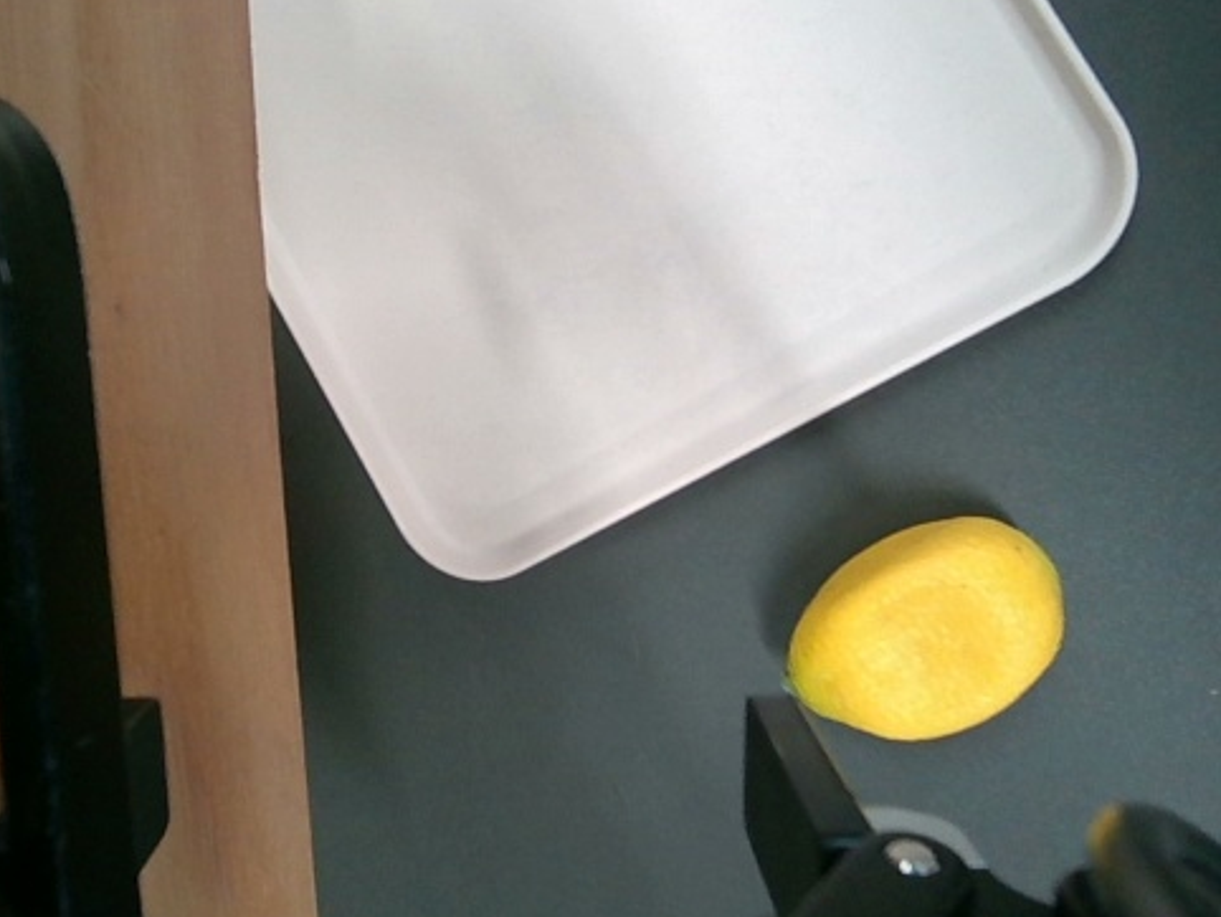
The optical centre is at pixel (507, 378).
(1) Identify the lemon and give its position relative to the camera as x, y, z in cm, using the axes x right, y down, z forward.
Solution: (12.6, 7.2, 28.4)
